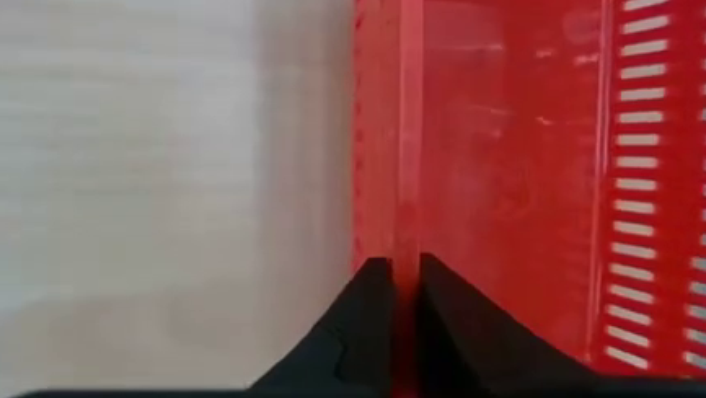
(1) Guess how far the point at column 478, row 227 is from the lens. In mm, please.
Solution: 164 mm.
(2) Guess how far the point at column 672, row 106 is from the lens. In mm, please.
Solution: 155 mm.
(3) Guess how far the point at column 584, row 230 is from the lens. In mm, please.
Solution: 177 mm.
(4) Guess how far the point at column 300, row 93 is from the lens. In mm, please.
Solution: 152 mm.
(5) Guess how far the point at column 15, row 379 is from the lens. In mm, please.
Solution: 133 mm.
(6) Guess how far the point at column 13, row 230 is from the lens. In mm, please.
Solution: 129 mm.
